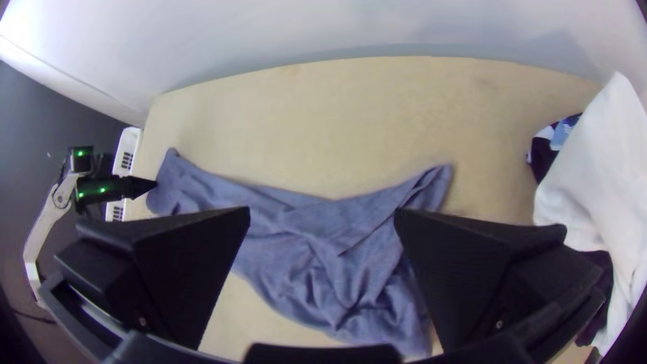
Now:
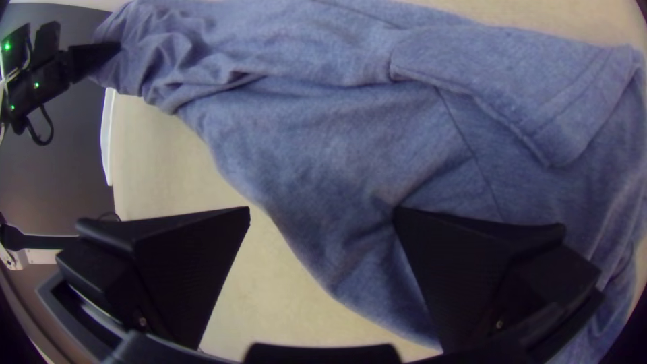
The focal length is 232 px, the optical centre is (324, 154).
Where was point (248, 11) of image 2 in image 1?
[232, 193]
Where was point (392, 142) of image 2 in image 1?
[292, 254]
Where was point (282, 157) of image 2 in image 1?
[256, 261]
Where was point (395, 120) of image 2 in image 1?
[292, 246]
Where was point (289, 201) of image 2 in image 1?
[260, 277]
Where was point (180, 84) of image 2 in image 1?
hidden
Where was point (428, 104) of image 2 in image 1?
[302, 239]
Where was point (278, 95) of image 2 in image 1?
[251, 237]
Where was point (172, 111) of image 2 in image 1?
hidden
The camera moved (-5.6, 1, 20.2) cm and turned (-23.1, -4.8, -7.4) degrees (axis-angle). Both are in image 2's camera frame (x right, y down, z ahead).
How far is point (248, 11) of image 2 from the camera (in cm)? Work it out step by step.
Same point in image 1: (232, 193)
Lens distortion: too large to triangulate
Depth ≈ 14.1 cm
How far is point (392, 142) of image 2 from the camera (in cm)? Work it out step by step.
Same point in image 1: (292, 254)
Lens distortion: too large to triangulate
Depth ≈ 10.1 cm
